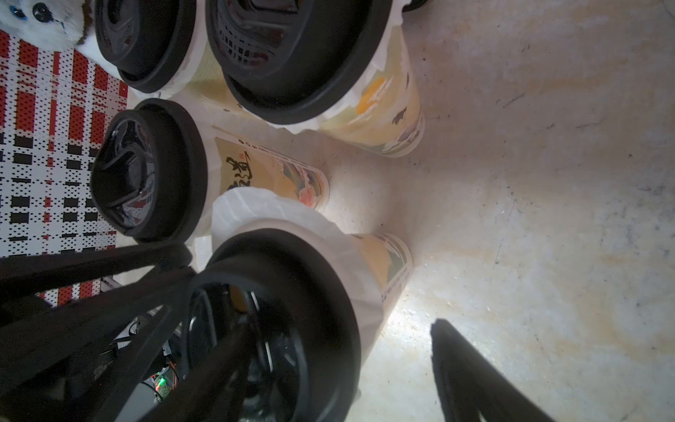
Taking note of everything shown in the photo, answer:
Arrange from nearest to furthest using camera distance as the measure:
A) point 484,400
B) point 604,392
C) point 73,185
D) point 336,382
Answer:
1. point 484,400
2. point 336,382
3. point 604,392
4. point 73,185

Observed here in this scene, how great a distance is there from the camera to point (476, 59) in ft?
0.709

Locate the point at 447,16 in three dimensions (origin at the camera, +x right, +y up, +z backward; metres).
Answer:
(0.107, 0.176, -0.226)

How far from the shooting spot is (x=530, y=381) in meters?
0.202

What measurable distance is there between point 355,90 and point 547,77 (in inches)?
7.76

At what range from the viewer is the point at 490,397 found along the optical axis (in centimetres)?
6.1

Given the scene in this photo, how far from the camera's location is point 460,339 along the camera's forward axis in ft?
0.264

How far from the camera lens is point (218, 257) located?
108mm

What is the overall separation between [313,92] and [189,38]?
0.117 metres

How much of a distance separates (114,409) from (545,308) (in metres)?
0.281

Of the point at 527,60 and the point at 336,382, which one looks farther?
the point at 527,60

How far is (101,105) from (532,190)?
0.824m

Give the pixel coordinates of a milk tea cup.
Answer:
(390, 262)

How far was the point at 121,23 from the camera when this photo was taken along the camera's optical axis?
146mm

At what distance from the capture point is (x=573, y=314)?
18.8cm

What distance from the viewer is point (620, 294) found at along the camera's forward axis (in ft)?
0.577

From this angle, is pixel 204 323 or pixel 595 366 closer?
pixel 204 323

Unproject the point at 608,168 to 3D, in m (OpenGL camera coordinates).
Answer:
(0.206, 0.030, -0.177)
